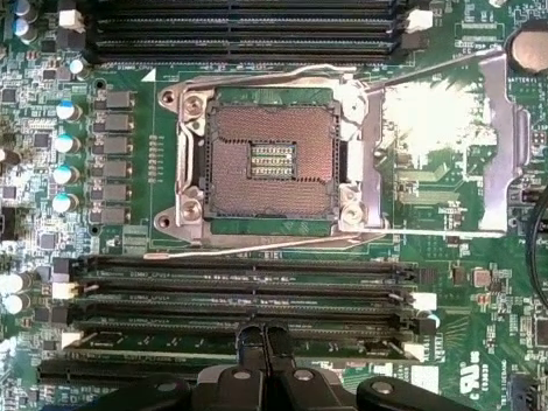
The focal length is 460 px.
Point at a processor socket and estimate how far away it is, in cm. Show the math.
Location: (260, 160)
Opposite edges: (206, 159), (339, 162)
Apparent span = sqrt((339 - 206)^2 + (162 - 159)^2) = 133 px
Actual span: about 5.8 cm
Distance = focal length * actual span / apparent span = 460 * 5.8 / 133 = 20.1 cm
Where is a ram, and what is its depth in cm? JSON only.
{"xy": [162, 339], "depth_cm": 19.7}
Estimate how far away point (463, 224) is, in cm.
19.8
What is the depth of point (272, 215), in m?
0.201
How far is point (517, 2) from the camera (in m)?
0.201
